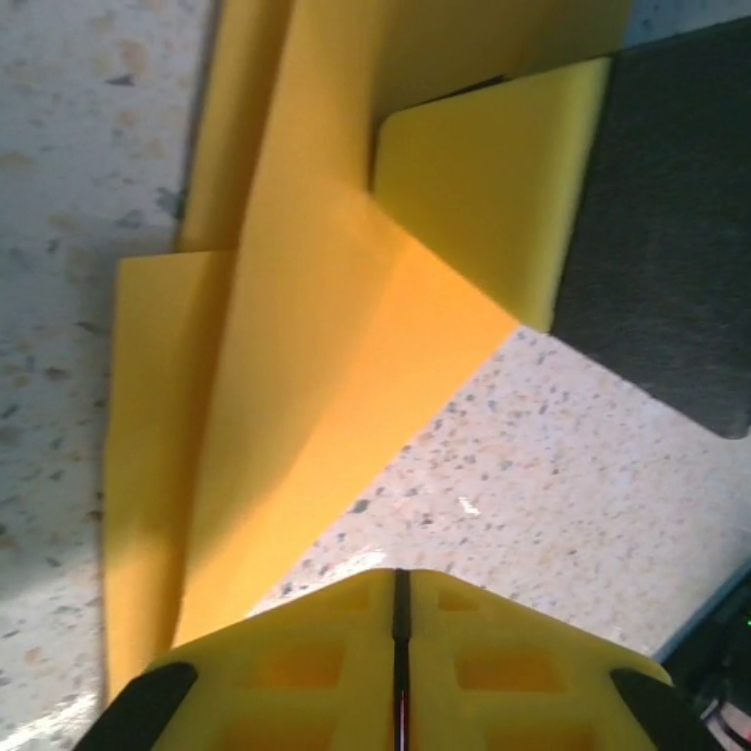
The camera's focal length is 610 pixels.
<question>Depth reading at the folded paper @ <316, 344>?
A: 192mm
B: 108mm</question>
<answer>B</answer>
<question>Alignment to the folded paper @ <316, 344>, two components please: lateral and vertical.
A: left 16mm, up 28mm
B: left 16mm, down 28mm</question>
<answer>A</answer>
